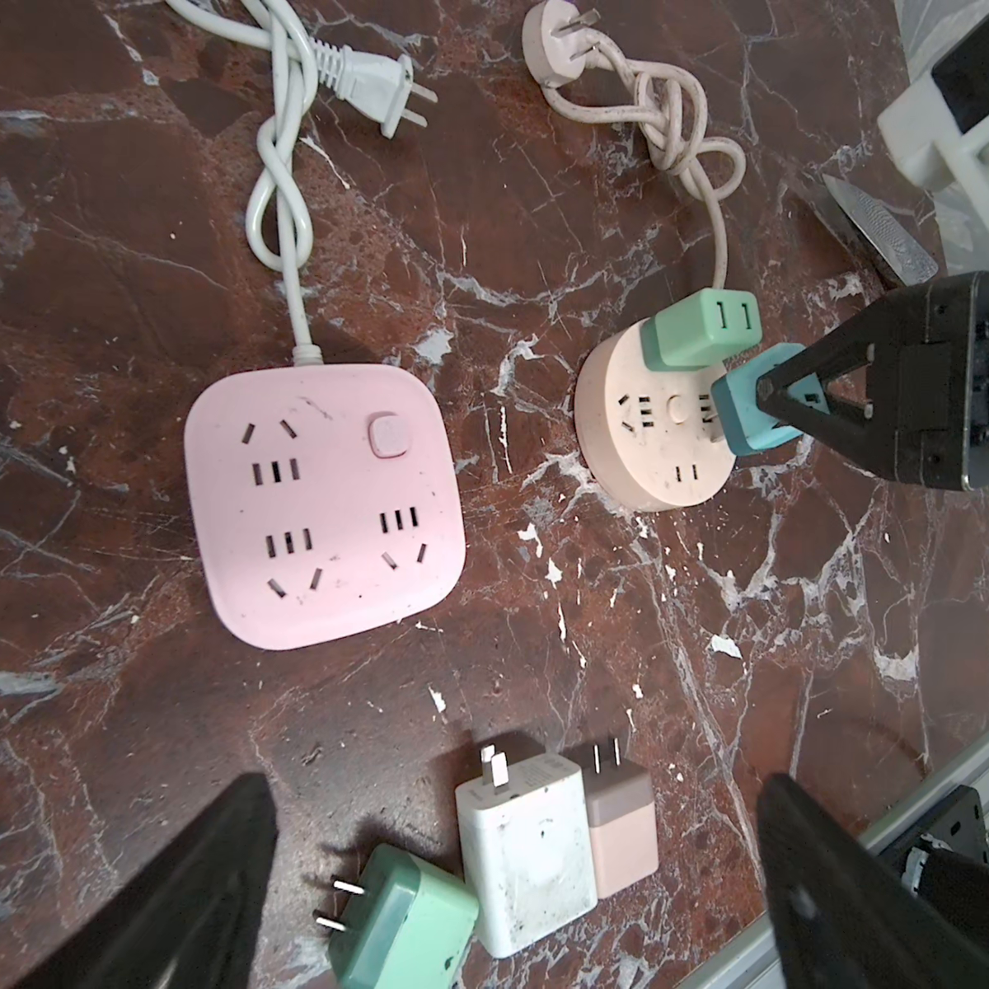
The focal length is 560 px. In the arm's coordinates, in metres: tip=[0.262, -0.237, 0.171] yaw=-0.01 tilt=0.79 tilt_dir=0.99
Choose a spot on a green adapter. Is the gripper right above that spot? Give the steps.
Green adapter: at (401, 942)
Where the gripper would land: (328, 686)
Error right in the picture ≈ 0.027 m
Error up in the picture ≈ -0.087 m
Picture right, in the arm's axes = (cos(yaw), sin(yaw)) = (cos(-0.01), sin(-0.01)) = (1.000, -0.010)
Picture up, in the arm's axes = (-sin(yaw), cos(yaw)) = (0.010, 1.000)
Move = error right × picture right + error up × picture up = 0.027 × (1.000, -0.010) + (-0.087) × (0.010, 1.000) = (0.026, -0.087) m
Goal = tip + move = (0.262, -0.237) + (0.026, -0.087) = (0.288, -0.324) m
Length of the move = √(0.026² + (-0.087)²) = 0.091 m
Lined up (within 0.02 m)? 0.091 ≥ 0.02, so no
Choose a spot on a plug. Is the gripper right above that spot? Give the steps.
Plug: at (368, 80)
Where the gripper would land: (328, 686)
Error right in the picture ≈ -0.003 m
Error up in the picture ≈ 0.244 m
Picture right, in the arm's axes = (cos(yaw), sin(yaw)) = (cos(-0.01), sin(-0.01)) = (1.000, -0.010)
Picture up, in the arm's axes = (-sin(yaw), cos(yaw)) = (0.010, 1.000)
Move = error right × picture right + error up × picture up = -0.003 × (1.000, -0.010) + 0.244 × (0.010, 1.000) = (-0.001, 0.244) m
Goal = tip + move = (0.262, -0.237) + (-0.001, 0.244) = (0.261, 0.007) m
Length of the move = √((-0.001)² + 0.244²) = 0.244 m
Lined up (within 0.02 m)? 0.244 ≥ 0.02, so no
